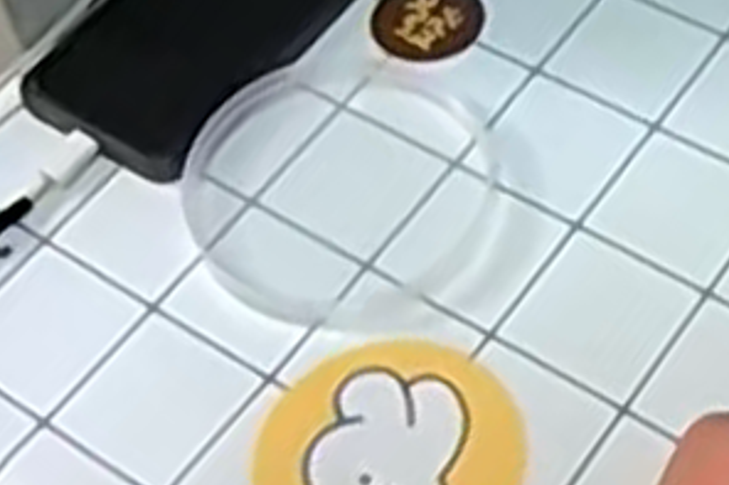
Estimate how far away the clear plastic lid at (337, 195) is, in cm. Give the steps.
Endpoints: (178, 189), (495, 189)
Actual size ≈ 10.4 cm
Size in the image = 495 - 178 = 317 px
Focal length ≈ 1660 px
Distance = focal length × actual size / size in the image = 1660 × 10.4 / 317 = 54.5 cm
